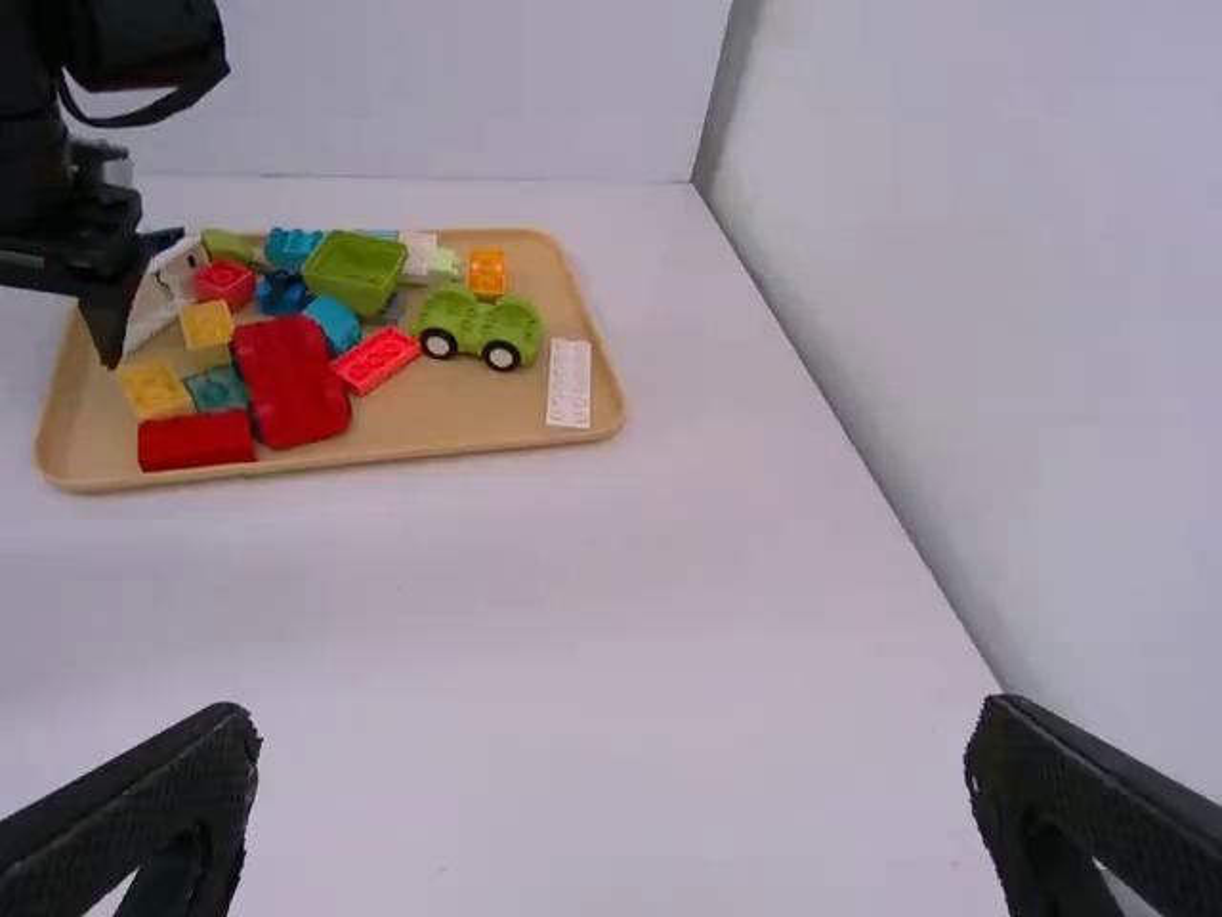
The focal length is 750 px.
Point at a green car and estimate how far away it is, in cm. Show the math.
Pixel: (503, 333)
Edge pixels: (417, 315), (539, 340)
Size in pixels = √((539 − 417)² + (340 − 315)²) = 125 px
Physical size ≈ 9.3 cm
Distance from the camera = focal length × physical size / size in pixels = 750 × 9.3 / 125 = 55.8 cm
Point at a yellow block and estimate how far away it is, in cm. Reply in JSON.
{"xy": [155, 392], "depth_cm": 48.0}
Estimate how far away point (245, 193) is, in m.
0.690
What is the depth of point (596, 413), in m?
0.557
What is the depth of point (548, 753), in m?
0.388
